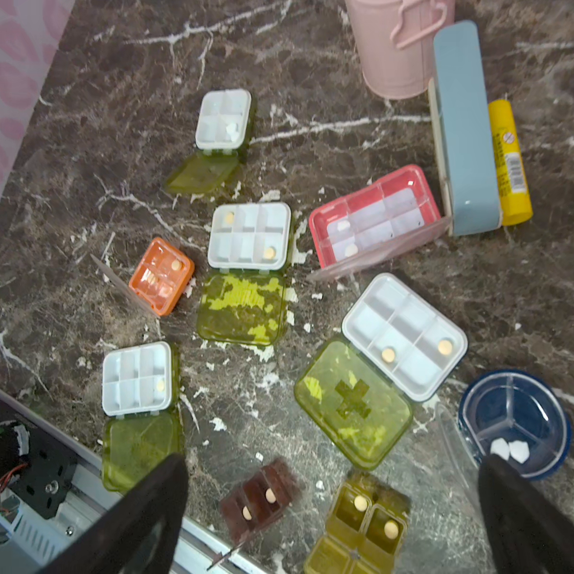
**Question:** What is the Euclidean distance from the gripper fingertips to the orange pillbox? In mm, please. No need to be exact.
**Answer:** 338 mm

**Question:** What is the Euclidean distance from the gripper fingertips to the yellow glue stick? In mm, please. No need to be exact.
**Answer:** 260 mm

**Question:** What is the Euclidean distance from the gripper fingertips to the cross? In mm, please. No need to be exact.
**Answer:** 203 mm

